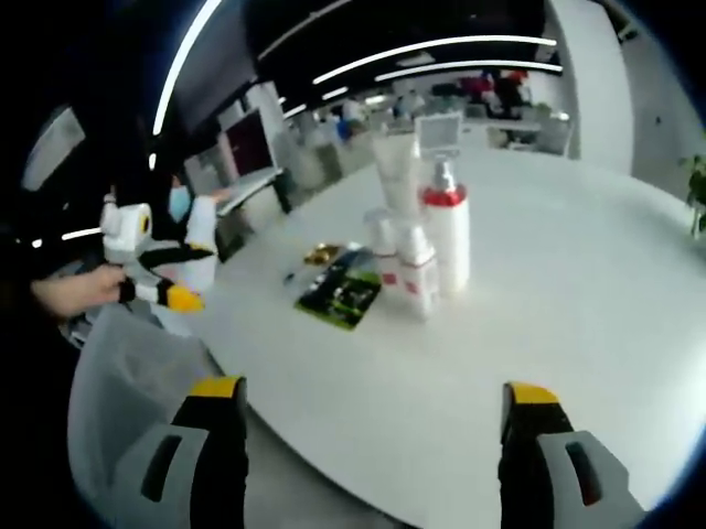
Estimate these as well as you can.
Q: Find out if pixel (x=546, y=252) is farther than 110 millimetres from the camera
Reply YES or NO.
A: YES
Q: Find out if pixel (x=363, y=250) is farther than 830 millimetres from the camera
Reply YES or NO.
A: NO
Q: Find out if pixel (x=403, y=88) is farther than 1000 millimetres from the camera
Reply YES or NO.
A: YES
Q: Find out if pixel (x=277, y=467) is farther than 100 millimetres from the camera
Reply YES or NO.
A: YES
